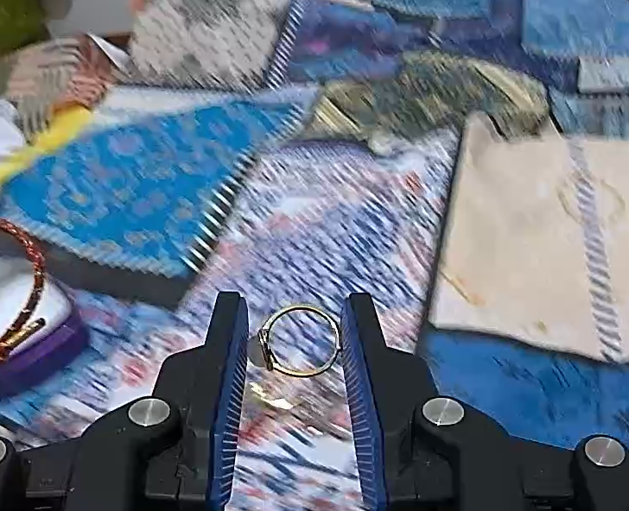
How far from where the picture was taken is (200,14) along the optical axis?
0.665 metres

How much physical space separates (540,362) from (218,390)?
200mm

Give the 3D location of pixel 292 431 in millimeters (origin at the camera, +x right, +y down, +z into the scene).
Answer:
(-9, 78, 227)

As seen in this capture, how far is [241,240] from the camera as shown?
375 mm

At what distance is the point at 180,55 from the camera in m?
0.664

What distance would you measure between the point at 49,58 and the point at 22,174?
80.0 cm

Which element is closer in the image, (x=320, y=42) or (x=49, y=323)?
(x=49, y=323)

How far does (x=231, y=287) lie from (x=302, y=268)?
4.0cm

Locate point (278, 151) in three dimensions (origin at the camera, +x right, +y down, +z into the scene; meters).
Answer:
(-0.029, -0.084, 0.429)

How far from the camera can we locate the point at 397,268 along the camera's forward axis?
0.297m

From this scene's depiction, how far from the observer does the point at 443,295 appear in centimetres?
28.2

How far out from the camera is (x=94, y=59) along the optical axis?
1.030m

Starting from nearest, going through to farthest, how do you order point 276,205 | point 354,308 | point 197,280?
1. point 354,308
2. point 197,280
3. point 276,205

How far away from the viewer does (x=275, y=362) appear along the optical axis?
0.832 feet

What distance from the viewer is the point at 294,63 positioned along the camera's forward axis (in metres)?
0.672

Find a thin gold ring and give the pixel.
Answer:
(299, 341)

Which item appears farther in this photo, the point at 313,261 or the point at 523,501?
the point at 313,261

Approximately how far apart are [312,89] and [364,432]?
505mm
